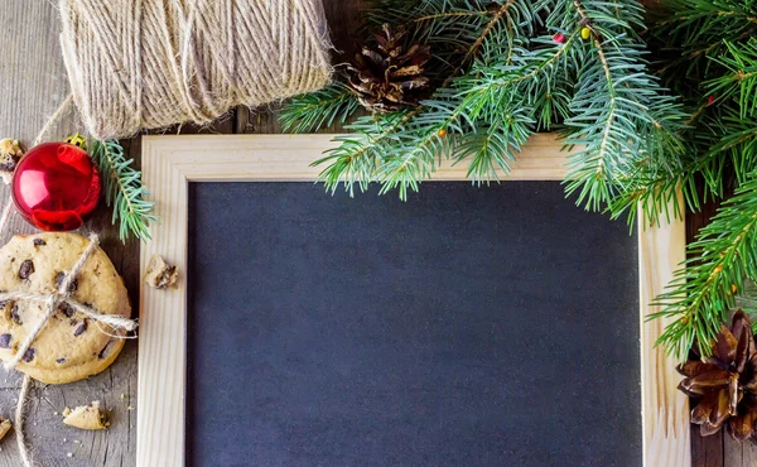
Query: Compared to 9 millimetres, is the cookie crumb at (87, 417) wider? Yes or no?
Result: Yes
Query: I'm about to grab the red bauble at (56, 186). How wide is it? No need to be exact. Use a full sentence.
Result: The physical width of the red bauble at (56, 186) comes out to 4 centimetres.
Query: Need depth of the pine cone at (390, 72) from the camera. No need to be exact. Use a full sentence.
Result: Seen from the camera, the pine cone at (390, 72) lies at a depth of 42 centimetres.
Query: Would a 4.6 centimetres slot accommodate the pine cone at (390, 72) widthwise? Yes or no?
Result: Yes
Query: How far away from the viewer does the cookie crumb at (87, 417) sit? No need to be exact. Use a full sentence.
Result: From the viewpoint of this photo, the cookie crumb at (87, 417) is 46 centimetres away.
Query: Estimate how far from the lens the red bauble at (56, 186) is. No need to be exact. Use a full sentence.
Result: The red bauble at (56, 186) appears at a camera distance of 44 centimetres.
